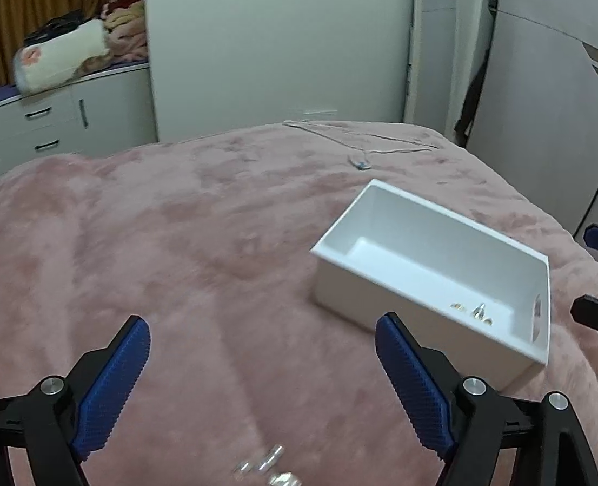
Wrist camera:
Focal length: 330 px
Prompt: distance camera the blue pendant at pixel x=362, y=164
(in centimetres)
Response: The depth is 64.2 cm.

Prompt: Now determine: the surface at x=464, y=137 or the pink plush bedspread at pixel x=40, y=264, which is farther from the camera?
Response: I think the surface at x=464, y=137.

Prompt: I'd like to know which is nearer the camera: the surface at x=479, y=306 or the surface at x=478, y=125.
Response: The closer one is the surface at x=479, y=306.

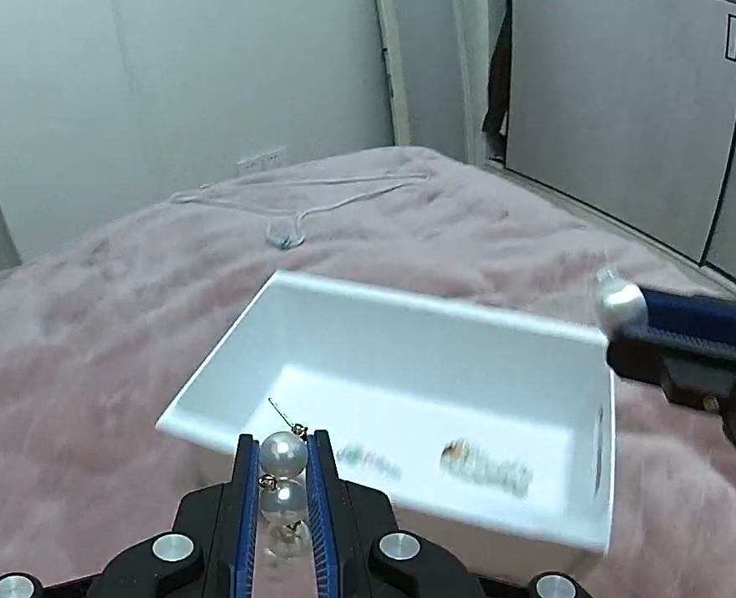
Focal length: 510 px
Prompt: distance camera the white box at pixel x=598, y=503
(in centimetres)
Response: The depth is 27.5 cm.

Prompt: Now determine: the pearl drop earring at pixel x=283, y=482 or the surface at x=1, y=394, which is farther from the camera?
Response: I think the surface at x=1, y=394.

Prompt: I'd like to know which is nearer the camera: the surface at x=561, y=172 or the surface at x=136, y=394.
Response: The closer one is the surface at x=136, y=394.

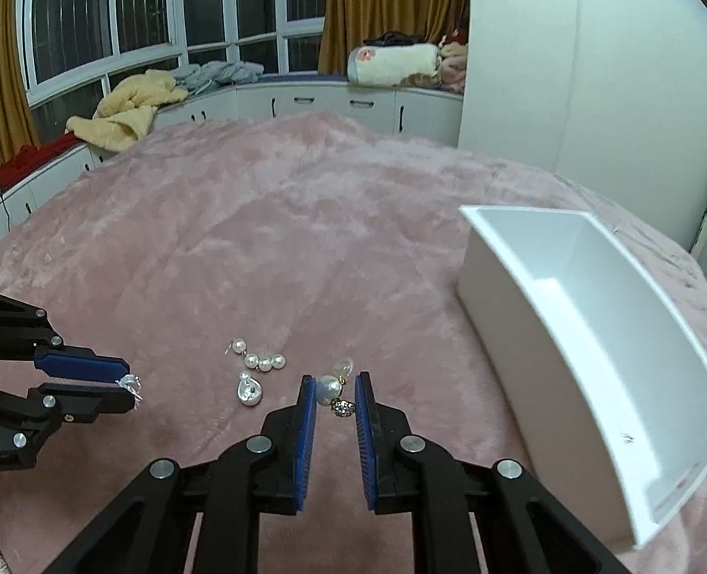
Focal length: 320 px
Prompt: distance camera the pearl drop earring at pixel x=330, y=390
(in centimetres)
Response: The depth is 11.8 cm.

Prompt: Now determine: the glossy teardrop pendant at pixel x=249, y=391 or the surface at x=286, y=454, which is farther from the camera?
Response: I think the glossy teardrop pendant at pixel x=249, y=391.

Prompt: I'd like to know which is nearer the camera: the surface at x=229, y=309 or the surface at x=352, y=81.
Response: The closer one is the surface at x=229, y=309.

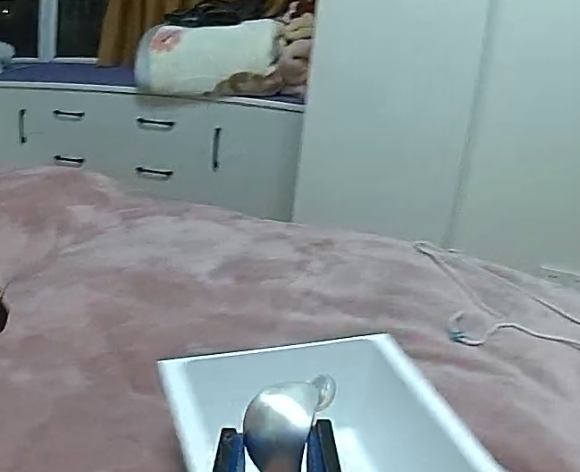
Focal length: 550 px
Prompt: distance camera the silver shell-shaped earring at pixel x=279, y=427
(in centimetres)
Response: The depth is 10.9 cm.

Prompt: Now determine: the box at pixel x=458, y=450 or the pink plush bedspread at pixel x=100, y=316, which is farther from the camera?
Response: I think the pink plush bedspread.

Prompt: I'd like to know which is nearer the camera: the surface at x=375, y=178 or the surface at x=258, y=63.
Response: The closer one is the surface at x=375, y=178.

